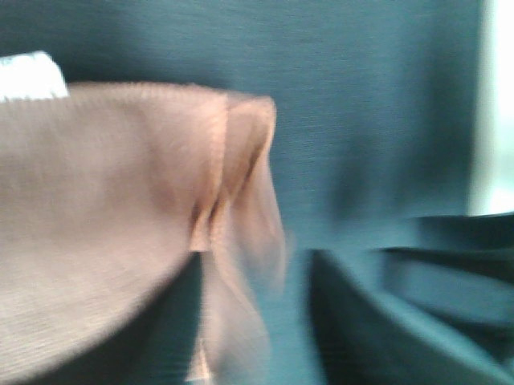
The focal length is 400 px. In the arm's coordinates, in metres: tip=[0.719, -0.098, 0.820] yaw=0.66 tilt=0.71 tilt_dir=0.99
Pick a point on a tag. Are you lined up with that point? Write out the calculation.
Tag: at (30, 76)
Where the gripper would land if lowered straight down: (138, 221)
Error right in the picture ~ -0.040 m
Error up in the picture ~ 0.061 m
Picture right, in the arm's axes = (cos(yaw), sin(yaw)) = (cos(0.66), sin(0.66)) = (0.790, 0.613)
Picture up, in the arm's axes = (-sin(yaw), cos(yaw)) = (-0.613, 0.790)
Move = error right * picture right + error up * picture up = -0.040 * (0.790, 0.613) + 0.061 * (-0.613, 0.790) = (-0.069, 0.024) m
Target = tip + move = (0.719, -0.098) + (-0.069, 0.024) = (0.650, -0.074) m
Length of the move = sqrt((-0.069)**2 + 0.024**2) = 0.073 m
Lined up (within 0.02 m)? 0.073 >= 0.02, so no
